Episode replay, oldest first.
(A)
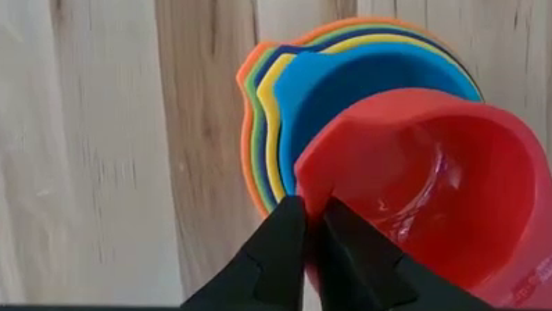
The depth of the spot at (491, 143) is 114 mm.
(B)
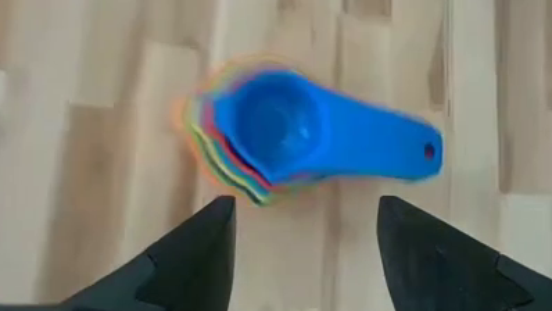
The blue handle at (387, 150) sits 255 mm from the camera.
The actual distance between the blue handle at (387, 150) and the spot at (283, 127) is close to 61 mm.
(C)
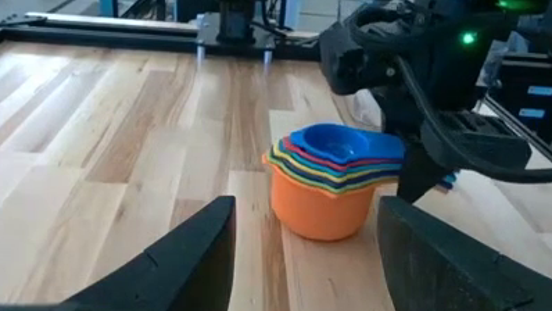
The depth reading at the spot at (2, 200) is 362 mm.
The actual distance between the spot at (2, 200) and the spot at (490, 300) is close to 391 mm.
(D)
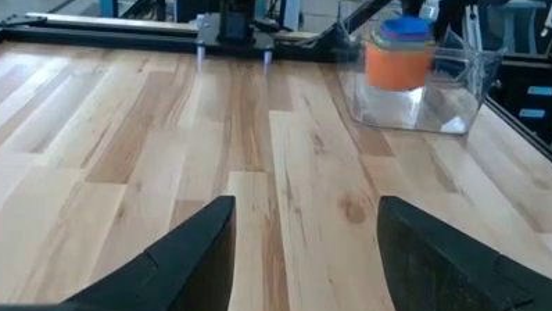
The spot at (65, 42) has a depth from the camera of 711 mm.
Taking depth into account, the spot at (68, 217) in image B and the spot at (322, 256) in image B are 165 mm apart.
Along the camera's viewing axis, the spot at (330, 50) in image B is 330 mm out.
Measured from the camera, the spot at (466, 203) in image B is 331 mm away.
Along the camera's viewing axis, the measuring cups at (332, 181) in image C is 318 mm out.
